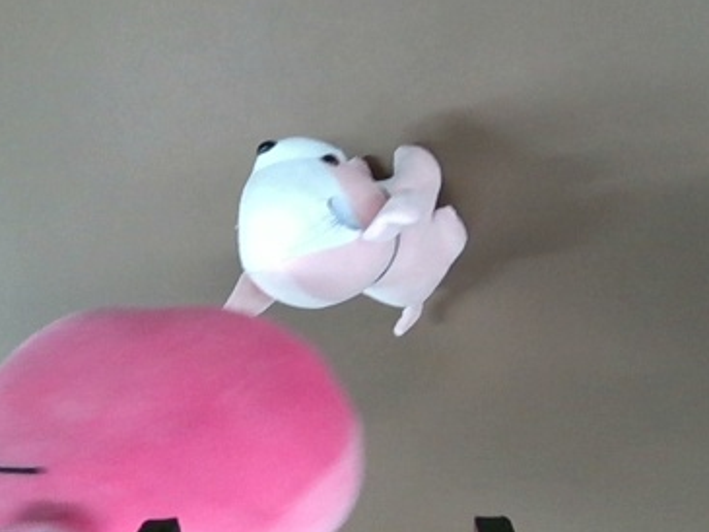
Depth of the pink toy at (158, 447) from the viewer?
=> 8.9 in.
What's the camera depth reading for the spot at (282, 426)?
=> 9.6 in.
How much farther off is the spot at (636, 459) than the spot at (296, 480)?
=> 13.4 in.
